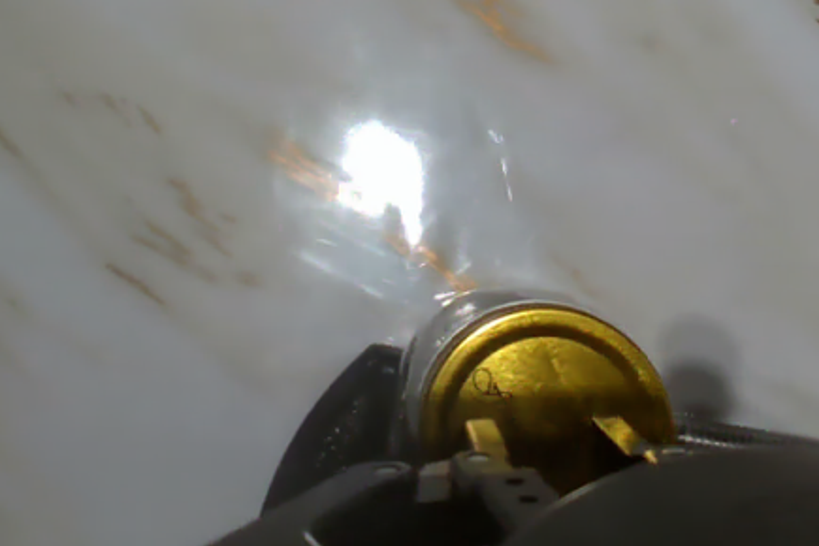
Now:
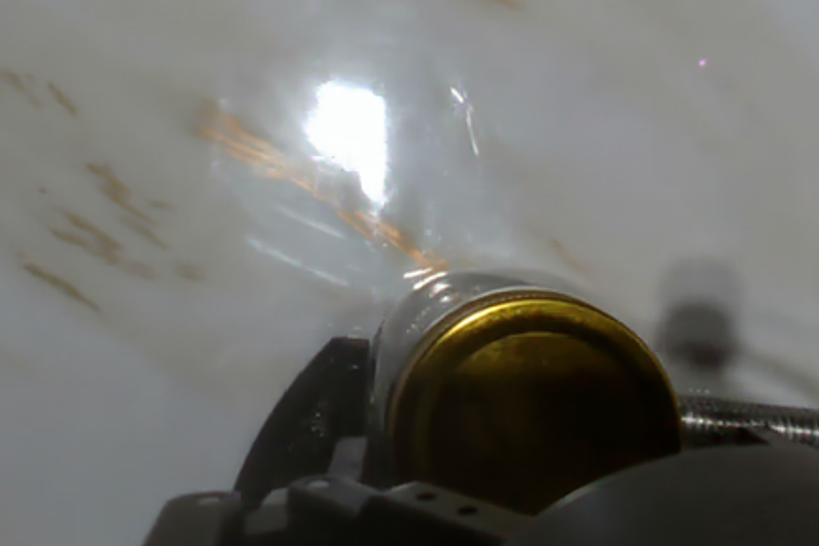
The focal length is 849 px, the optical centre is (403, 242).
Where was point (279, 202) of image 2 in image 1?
[330, 221]
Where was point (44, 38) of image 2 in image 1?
[137, 68]
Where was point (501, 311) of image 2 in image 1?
[521, 318]
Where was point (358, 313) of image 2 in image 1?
[393, 324]
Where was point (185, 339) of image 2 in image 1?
[240, 337]
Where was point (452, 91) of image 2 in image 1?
[490, 133]
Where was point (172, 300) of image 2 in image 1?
[231, 302]
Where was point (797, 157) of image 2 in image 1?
[797, 208]
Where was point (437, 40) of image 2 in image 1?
[478, 87]
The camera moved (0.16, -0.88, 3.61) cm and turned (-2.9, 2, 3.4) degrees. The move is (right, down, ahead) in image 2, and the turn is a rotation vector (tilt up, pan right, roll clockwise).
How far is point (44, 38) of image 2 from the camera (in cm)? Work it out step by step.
Match in image 1: (137, 68)
Lens distortion: small
With the camera's turn undone = (137, 68) rotated by (2.9, -2, -3.4) degrees = (89, 38)
Disparity in x = 89 − 44 = 45 px
Pixels from centre = 89 − 403 = -314 px
Depth = (focal length × move right − pixels from centre × move ahead) / disparity = (849 × 0.16 − (-314) × 3.61) / 45 = (135.84 − (-1133.54)) / 45 = 1269.38 / 45 = 28.2 cm
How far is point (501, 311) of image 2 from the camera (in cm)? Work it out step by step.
Match in image 1: (521, 318)
Lens distortion: small
With the camera's turn undone = (521, 318) rotated by (2.9, -2, -3.4) degrees = (494, 268)
Disparity in y = 268 − 311 = -43 px
Pixels from centre = 268 − 242 = 26 px
Depth = (focal length × move down − pixels from centre × move ahead) / disparity = (849 × (-0.88) − 26 × 3.61) / (-43) = (-747.12 − 93.86) / (-43) = -840.98 / (-43) = 19.6 cm
